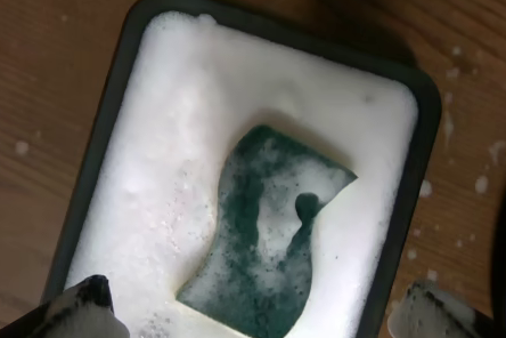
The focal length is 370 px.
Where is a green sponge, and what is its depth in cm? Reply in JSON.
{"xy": [268, 234], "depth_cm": 21.4}
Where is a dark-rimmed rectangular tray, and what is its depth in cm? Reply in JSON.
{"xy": [108, 131], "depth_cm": 21.5}
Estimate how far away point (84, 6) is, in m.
0.24
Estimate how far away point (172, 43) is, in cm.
21.6
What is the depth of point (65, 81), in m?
0.24
